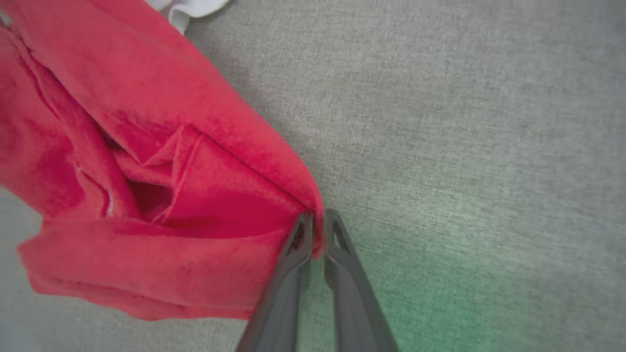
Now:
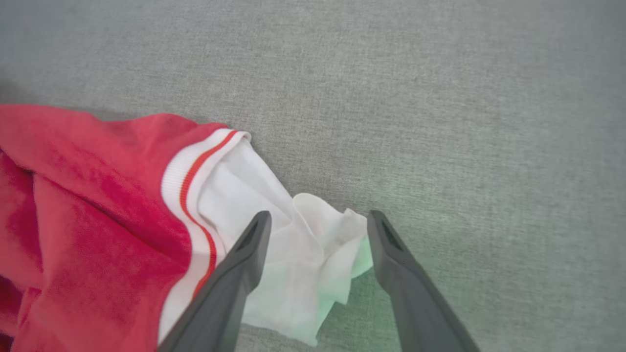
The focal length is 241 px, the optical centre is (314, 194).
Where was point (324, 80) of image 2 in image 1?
out of view
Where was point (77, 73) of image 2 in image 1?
out of view
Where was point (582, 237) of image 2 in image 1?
out of view
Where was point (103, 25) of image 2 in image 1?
out of view
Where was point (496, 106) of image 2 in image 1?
out of view
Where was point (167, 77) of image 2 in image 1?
out of view
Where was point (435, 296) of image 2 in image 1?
on the gripper
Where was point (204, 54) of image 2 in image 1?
out of view
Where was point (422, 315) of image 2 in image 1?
on the gripper
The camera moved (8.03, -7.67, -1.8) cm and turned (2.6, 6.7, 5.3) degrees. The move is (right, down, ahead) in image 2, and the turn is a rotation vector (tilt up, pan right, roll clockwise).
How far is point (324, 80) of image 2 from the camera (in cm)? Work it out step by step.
In image 1: out of view, so can't triangulate
Depth ~ 15.5 cm
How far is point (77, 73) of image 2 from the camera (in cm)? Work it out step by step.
In image 1: out of view, so can't triangulate
Depth ~ 18.2 cm
